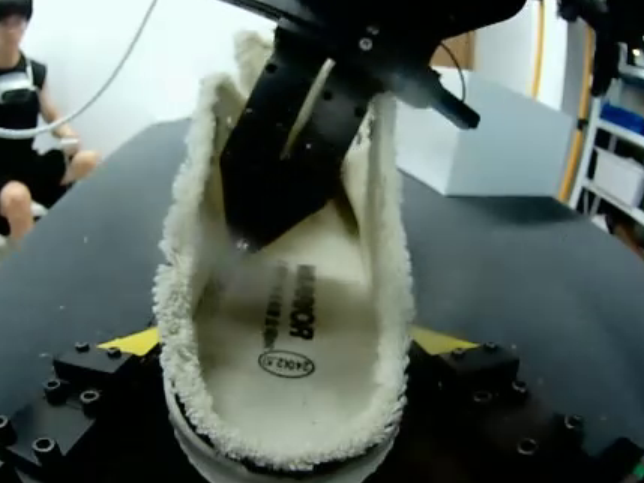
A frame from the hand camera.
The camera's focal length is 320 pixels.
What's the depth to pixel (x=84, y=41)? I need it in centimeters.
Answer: It's roughly 96.5 cm from the lens.
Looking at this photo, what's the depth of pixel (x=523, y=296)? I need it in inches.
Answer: The camera is 7.2 in from pixel (x=523, y=296).
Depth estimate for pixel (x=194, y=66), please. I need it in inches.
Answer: 47.5 in or so.
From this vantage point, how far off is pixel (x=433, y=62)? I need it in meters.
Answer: Pixel (x=433, y=62) sits about 1.312 m away.
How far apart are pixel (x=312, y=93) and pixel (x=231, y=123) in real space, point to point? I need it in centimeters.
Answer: Best guess: 3.6 cm.
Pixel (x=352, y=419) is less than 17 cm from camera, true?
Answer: Yes
